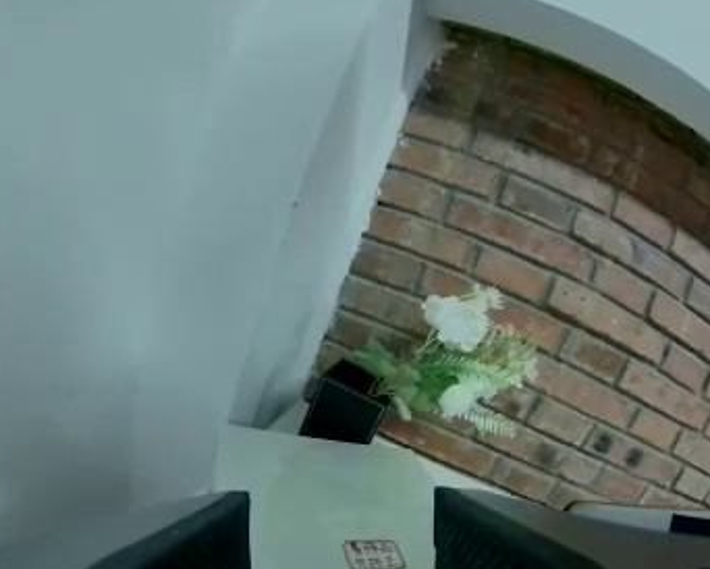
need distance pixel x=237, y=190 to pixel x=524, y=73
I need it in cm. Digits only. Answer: 52.9
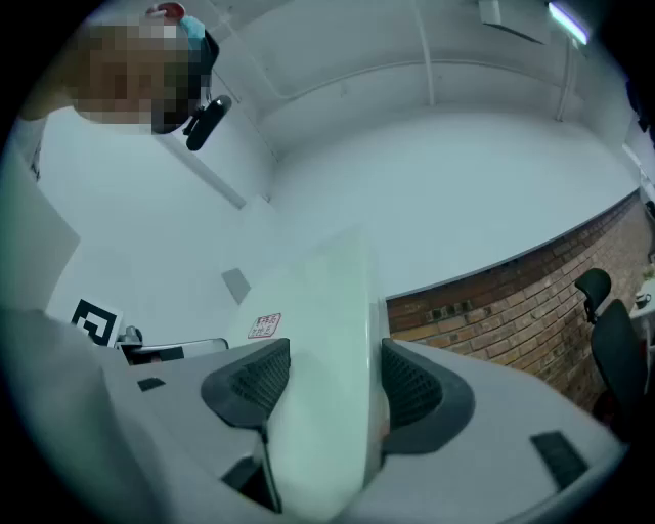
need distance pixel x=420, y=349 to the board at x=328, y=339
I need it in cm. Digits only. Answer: 6.1
